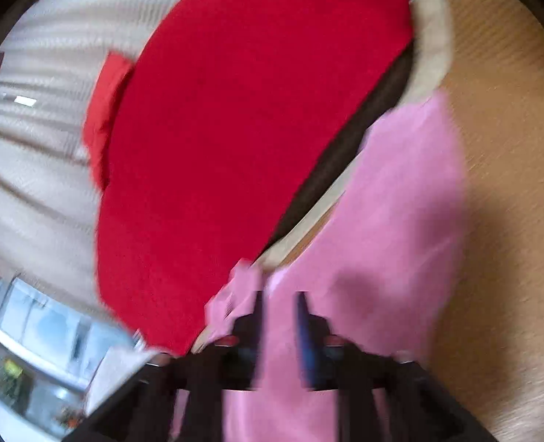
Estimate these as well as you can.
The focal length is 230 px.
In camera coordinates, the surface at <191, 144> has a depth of 18 inches.
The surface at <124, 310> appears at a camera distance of 31 inches.
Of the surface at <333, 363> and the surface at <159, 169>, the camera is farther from the surface at <159, 169>.
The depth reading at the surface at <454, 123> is 5 inches.
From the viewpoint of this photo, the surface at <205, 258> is 22 inches away.
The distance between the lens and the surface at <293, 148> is 15 inches.
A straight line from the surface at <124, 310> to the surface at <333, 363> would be 41 inches long.
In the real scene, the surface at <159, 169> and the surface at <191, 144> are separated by 5 inches, point to point.
